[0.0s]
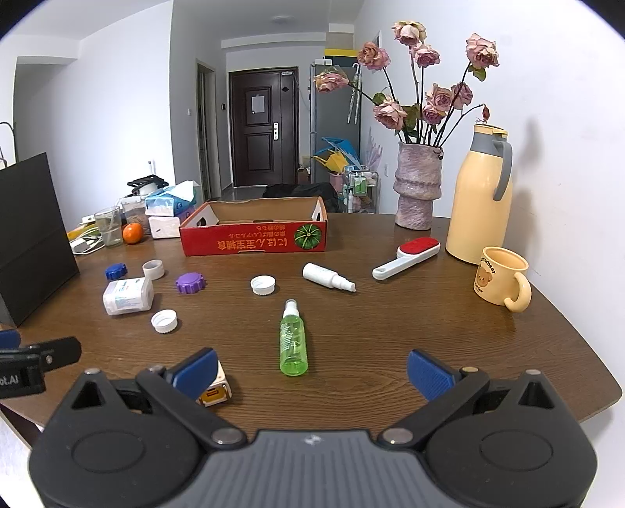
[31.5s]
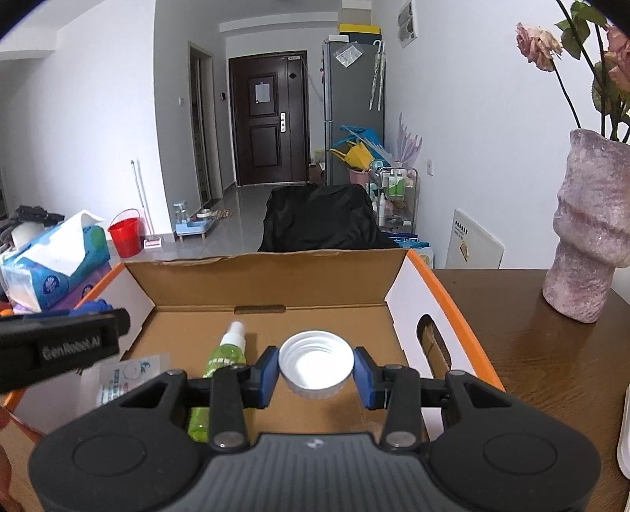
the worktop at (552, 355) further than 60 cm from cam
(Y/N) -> N
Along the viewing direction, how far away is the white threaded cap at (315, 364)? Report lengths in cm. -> 12.9
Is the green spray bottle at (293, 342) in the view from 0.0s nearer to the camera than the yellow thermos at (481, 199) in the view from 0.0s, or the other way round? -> green spray bottle
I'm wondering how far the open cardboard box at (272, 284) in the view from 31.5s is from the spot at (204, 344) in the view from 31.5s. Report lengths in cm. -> 9.7
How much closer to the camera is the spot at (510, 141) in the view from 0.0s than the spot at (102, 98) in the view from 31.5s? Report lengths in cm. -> 111.1
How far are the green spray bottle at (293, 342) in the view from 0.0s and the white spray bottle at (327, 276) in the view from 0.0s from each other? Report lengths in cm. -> 18.1
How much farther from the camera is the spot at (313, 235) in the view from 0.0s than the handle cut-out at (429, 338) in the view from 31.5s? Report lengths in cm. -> 38.9
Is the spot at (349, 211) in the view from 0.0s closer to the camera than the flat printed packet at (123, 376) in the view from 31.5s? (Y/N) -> N
